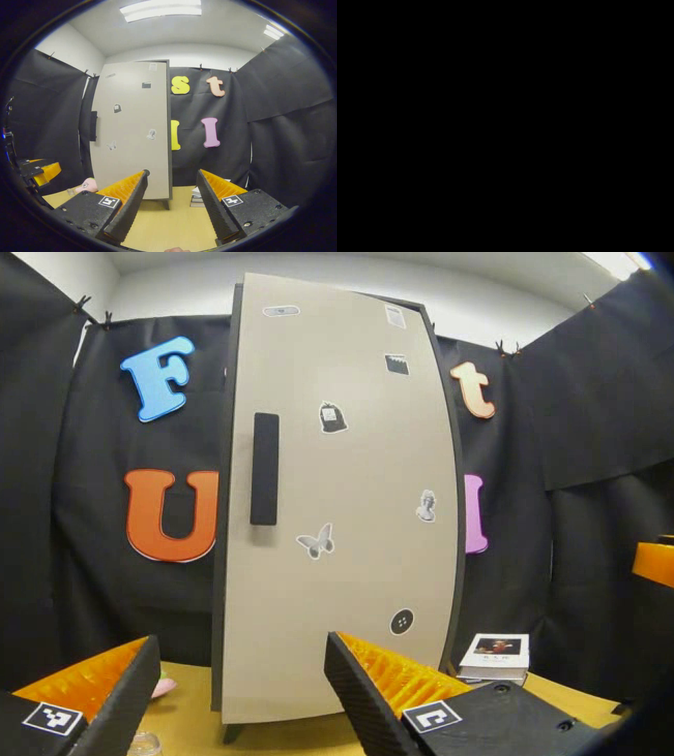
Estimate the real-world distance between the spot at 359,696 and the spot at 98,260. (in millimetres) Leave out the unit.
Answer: 2332
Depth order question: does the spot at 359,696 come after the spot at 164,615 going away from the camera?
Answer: No
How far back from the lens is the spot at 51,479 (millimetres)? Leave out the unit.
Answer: 691
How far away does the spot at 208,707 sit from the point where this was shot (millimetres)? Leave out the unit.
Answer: 531
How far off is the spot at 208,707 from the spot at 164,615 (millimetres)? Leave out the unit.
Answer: 343
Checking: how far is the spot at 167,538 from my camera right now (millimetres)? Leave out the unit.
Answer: 787
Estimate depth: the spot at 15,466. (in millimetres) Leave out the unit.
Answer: 559
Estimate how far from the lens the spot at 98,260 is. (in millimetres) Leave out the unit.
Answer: 1028
